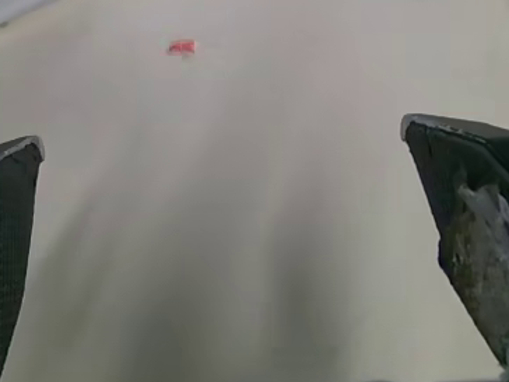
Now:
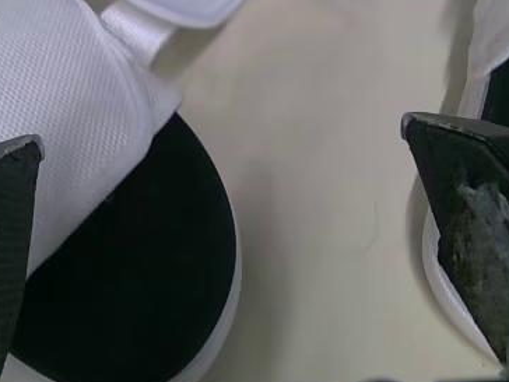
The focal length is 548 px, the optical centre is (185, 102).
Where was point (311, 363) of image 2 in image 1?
out of view
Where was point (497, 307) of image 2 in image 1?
on the gripper
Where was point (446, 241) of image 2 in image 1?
on the gripper
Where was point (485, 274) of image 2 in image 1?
on the gripper
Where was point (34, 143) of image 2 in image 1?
on the gripper
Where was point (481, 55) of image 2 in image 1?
out of view
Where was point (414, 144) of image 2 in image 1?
on the gripper
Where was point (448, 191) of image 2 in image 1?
on the gripper
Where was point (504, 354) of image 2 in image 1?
on the gripper
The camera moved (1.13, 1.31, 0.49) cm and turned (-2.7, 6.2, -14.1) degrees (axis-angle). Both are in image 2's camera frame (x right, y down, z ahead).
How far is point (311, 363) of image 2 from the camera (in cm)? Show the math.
Same point in image 1: out of view, so can't triangulate
Estimated depth ≈ 15.3 cm
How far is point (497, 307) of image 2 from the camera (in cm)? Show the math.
Same point in image 1: it moves with the camera, so can't triangulate
Estimated depth ≈ 7.2 cm
